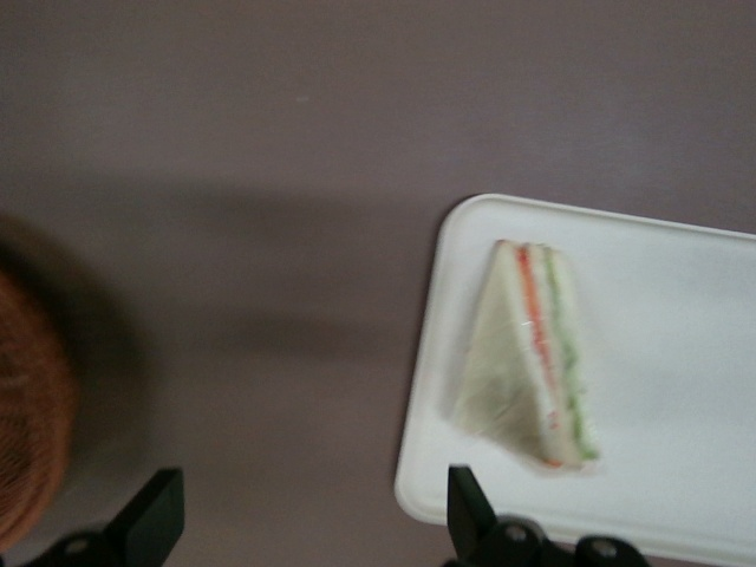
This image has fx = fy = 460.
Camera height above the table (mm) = 337
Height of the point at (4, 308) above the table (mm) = 57
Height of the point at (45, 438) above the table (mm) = 59
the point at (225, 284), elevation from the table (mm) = 0
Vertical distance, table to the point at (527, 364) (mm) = 73
